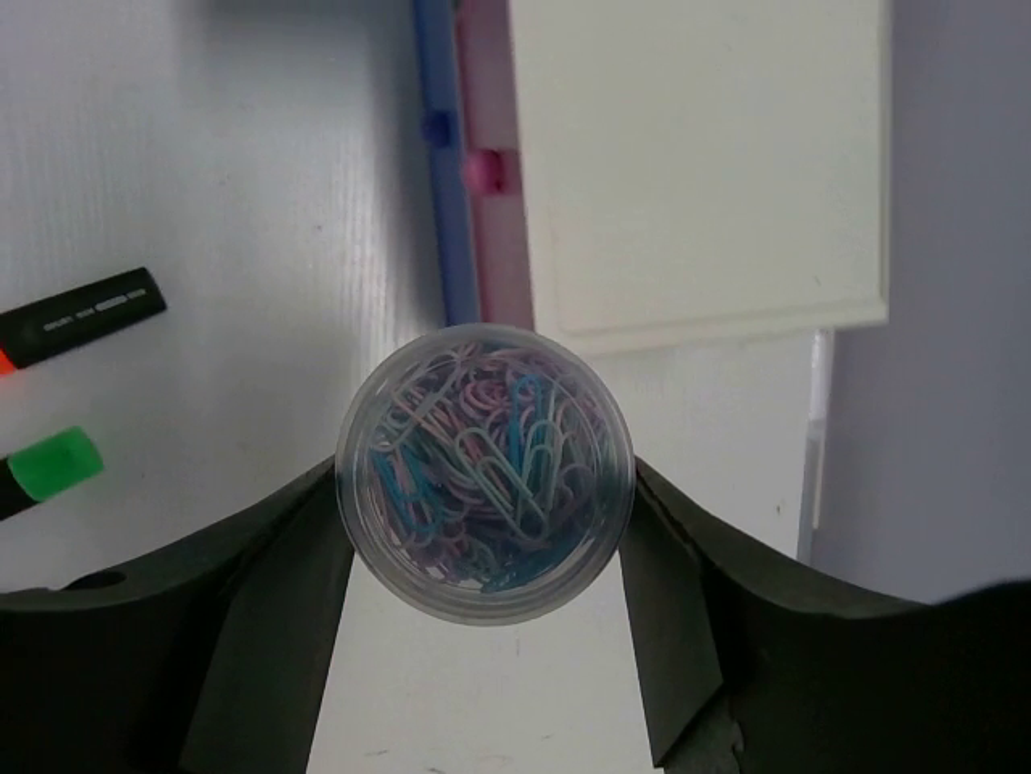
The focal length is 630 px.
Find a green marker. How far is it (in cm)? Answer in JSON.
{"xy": [62, 460], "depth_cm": 31.5}
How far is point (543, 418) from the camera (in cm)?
12.2
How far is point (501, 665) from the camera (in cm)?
42.6
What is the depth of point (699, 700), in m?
0.082
